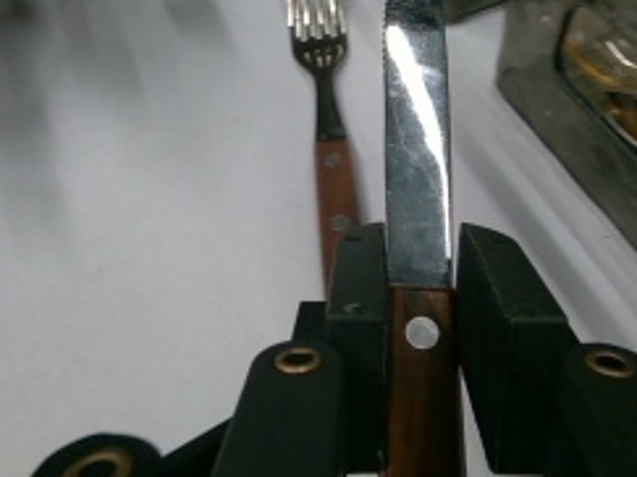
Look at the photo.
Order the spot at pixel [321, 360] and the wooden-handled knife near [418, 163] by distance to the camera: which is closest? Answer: The spot at pixel [321, 360]
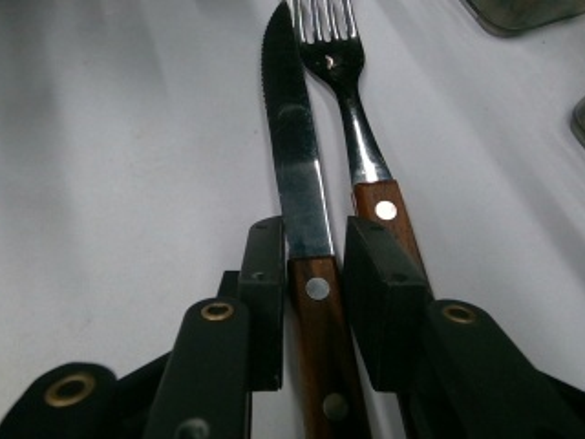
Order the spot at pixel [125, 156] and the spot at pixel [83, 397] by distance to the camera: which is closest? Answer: The spot at pixel [83, 397]
